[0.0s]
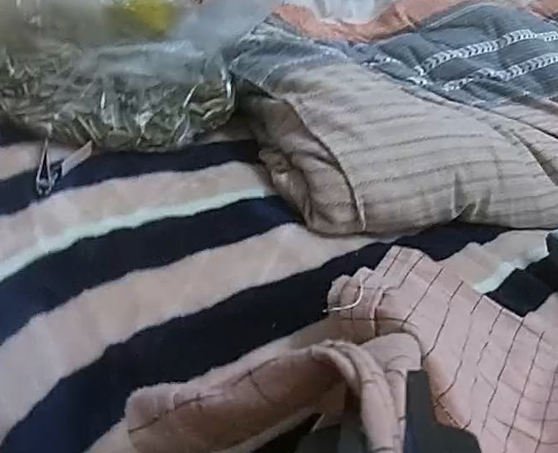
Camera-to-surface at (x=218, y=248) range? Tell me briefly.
I'd say 11.3 inches.
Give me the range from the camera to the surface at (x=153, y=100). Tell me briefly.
Somewhere near 13.3 inches.
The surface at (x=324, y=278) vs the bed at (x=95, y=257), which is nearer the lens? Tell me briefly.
Should be the bed at (x=95, y=257).
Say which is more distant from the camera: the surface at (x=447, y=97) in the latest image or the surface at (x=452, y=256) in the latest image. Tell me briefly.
It's the surface at (x=447, y=97) in the latest image.
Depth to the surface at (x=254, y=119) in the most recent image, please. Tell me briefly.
The depth is 15.6 inches.
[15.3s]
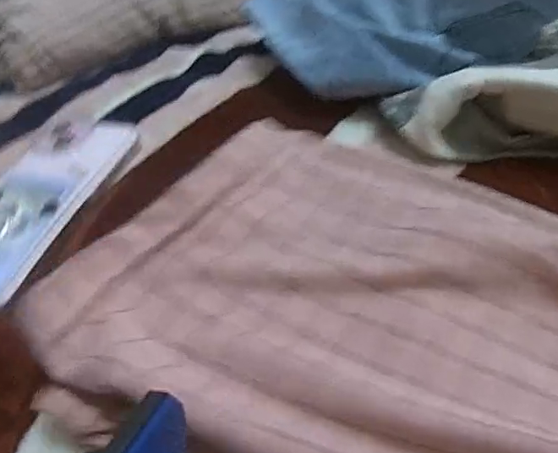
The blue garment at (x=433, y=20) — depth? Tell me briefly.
Roughly 11.9 inches from the viewpoint.
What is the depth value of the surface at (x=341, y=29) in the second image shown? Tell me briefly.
Looks like 12.0 inches.
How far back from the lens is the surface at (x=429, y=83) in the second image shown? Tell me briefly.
Around 10.5 inches.
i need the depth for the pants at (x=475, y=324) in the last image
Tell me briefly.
Its depth is about 7.4 inches.
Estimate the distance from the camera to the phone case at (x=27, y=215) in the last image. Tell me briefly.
Close to 10.0 inches.
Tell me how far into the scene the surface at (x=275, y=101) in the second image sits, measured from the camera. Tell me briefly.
Looks like 13.0 inches.
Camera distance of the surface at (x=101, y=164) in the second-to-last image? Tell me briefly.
Around 12.4 inches.
